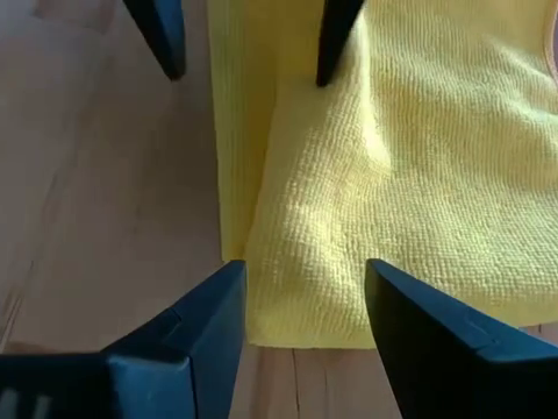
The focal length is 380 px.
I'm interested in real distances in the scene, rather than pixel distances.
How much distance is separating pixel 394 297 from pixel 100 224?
0.339ft

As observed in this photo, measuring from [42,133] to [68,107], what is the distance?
0.046 feet

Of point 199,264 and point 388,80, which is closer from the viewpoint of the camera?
point 199,264

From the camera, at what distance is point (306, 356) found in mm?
135

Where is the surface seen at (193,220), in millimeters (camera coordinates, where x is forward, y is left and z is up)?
(141, 32, -4)

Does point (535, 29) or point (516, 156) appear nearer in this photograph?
point (516, 156)

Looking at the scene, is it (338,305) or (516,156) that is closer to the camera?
(338,305)

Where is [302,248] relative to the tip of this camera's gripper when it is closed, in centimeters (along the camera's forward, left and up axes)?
(1.5, 0.1, 0.6)

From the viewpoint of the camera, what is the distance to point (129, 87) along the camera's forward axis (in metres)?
0.15

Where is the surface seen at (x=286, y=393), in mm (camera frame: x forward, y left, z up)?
(130, -3, -63)

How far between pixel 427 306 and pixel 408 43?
15.4 centimetres

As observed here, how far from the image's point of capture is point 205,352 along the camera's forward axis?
0.06 metres

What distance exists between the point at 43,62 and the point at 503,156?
0.665 ft

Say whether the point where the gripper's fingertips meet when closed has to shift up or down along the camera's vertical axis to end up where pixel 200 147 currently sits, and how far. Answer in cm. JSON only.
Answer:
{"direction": "up", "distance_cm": 4.4}

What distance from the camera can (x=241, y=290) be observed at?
3.58 inches

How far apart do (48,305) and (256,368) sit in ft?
0.24

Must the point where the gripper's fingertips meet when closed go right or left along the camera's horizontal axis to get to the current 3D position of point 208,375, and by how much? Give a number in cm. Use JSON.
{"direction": "left", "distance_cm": 2.1}

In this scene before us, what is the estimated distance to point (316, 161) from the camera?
13.6 cm

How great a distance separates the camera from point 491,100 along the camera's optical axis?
181mm

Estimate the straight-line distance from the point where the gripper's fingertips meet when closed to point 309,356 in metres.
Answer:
0.04

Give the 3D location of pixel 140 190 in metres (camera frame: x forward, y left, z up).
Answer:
(0.141, 0.052, 0.007)

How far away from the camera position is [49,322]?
0.397 feet

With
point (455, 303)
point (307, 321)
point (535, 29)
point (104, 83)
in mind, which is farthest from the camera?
point (535, 29)

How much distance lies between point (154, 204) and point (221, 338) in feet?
0.26

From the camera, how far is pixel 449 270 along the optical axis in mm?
141

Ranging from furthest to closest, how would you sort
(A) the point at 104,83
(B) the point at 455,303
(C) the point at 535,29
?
(C) the point at 535,29
(A) the point at 104,83
(B) the point at 455,303

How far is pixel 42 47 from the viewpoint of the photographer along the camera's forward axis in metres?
0.15
